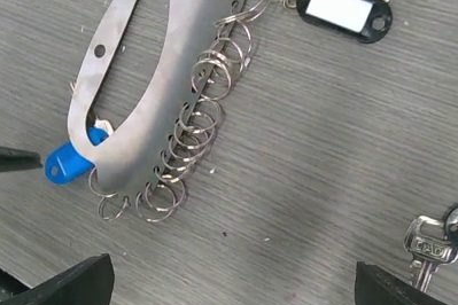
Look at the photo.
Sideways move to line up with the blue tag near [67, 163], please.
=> Left: 10.4 centimeters.
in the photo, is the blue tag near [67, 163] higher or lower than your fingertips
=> Higher.
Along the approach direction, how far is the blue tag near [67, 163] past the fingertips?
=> 12.2 centimeters.
